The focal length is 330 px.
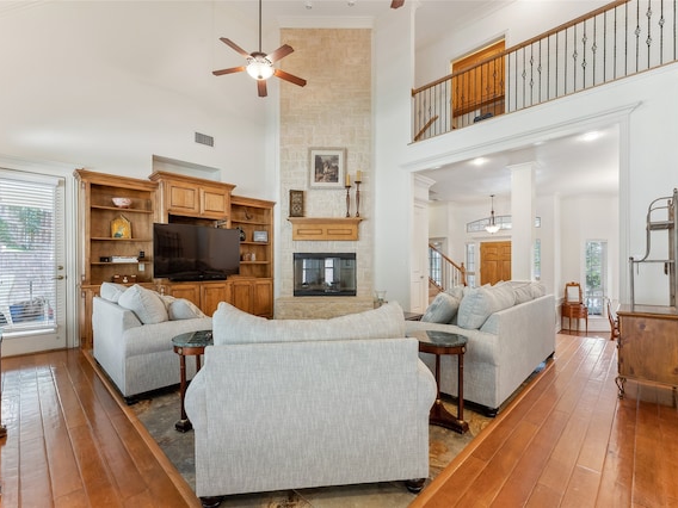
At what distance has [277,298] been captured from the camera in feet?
21.1

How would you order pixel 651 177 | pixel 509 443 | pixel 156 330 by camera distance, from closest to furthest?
pixel 509 443
pixel 156 330
pixel 651 177

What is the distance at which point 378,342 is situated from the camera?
157 centimetres

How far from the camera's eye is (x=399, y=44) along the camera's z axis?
6.36 meters

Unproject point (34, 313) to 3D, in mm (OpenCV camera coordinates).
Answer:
(-3874, 750, 4110)

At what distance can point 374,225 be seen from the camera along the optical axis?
21.7 feet

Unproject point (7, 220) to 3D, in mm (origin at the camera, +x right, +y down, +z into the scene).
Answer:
(-4039, -414, 3937)

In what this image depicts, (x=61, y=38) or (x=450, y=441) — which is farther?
(x=61, y=38)

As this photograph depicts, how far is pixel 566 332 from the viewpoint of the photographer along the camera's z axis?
24.7 ft

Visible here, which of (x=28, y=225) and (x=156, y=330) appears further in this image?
(x=28, y=225)

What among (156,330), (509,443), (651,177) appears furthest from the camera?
(651,177)

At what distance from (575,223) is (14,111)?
10.6m

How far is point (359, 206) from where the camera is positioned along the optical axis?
21.7 feet

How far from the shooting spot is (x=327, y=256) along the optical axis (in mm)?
6621

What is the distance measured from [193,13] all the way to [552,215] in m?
8.60

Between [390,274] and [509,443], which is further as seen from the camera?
[390,274]

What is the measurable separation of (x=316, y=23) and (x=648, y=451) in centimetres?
789

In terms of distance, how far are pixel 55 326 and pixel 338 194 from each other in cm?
491

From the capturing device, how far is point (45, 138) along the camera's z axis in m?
4.21

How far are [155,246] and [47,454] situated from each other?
3310 mm

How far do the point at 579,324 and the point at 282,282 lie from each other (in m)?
6.89

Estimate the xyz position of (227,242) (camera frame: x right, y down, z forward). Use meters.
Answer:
(-1.95, -0.20, 5.73)

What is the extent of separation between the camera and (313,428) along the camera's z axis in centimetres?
154
